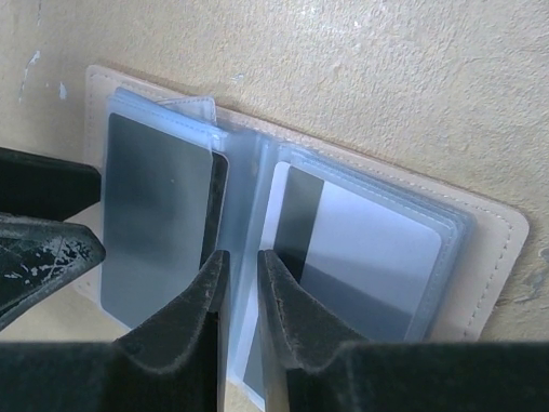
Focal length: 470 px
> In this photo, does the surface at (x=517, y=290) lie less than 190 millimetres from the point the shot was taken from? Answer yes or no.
Yes
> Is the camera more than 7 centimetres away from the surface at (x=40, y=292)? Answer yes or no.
Yes
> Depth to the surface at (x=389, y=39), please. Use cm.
12.3 centimetres
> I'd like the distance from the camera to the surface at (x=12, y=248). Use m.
0.129 metres
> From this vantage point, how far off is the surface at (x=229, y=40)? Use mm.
147 millimetres
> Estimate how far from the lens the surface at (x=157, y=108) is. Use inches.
6.3 inches
